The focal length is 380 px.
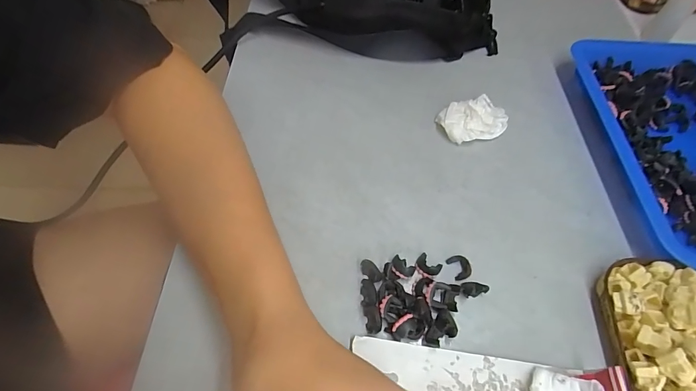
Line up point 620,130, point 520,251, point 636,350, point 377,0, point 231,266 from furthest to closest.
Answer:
point 377,0, point 620,130, point 520,251, point 636,350, point 231,266

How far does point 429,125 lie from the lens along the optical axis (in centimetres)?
31.0

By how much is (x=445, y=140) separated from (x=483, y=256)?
9.9cm

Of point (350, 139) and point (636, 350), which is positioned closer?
point (636, 350)

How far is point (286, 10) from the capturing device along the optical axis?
14.20 inches

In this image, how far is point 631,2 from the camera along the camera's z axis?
417mm

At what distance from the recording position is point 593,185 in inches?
11.26

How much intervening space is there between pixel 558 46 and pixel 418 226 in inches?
9.64

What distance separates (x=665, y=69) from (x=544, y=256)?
0.752 feet

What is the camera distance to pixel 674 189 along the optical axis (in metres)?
0.266

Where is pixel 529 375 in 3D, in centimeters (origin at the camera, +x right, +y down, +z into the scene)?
(9.9, 9.9, 20.8)

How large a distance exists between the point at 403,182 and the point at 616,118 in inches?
6.76

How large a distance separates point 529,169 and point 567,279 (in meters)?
0.087

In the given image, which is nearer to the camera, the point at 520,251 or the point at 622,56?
the point at 520,251

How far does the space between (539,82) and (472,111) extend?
9.6 cm

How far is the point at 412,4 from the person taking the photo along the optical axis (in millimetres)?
315

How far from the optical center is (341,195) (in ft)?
0.884

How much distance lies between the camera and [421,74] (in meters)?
0.346

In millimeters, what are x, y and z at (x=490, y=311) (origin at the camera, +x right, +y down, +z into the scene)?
(86, 70, 231)

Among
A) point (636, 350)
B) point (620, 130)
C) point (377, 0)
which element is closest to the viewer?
point (636, 350)

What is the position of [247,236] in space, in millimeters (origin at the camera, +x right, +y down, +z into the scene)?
(-50, 21, 191)

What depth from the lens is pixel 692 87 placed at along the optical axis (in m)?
0.331

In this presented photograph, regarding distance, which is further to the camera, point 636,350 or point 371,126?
point 371,126
